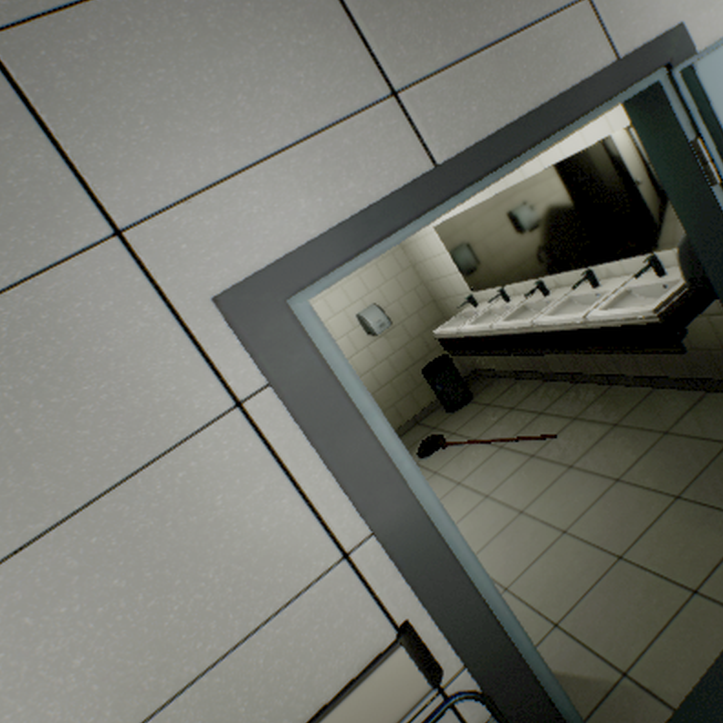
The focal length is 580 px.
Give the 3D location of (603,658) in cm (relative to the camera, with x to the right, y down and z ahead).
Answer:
(110, 133, 258)

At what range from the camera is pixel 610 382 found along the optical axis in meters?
4.79

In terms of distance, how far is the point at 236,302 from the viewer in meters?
1.48

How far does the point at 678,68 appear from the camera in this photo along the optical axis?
1.85m

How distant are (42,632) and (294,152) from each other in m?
1.25

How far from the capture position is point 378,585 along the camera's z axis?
5.29 ft

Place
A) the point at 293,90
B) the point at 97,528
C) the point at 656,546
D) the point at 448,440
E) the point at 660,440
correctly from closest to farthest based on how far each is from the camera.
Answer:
the point at 97,528 < the point at 293,90 < the point at 656,546 < the point at 660,440 < the point at 448,440

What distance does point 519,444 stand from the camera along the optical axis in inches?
193

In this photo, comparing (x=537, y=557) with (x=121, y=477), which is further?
(x=537, y=557)

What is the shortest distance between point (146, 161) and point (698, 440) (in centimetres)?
344

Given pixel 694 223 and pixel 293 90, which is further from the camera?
pixel 694 223

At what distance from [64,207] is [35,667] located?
39.6 inches

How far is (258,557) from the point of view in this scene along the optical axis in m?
1.53

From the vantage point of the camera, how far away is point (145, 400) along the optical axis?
1.45 metres

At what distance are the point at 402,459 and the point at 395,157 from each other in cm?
84

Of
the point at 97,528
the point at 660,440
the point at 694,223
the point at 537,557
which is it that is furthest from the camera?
the point at 660,440

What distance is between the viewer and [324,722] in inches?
60.3

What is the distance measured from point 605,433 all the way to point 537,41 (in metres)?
3.18

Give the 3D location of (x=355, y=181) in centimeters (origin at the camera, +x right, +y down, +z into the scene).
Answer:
(-1, -49, 158)

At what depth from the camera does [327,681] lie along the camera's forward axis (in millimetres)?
1579

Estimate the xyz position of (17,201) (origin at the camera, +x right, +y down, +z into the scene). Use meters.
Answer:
(-0.74, -0.36, 1.38)

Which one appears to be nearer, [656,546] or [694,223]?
[694,223]

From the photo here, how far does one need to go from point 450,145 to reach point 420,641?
1.40 meters
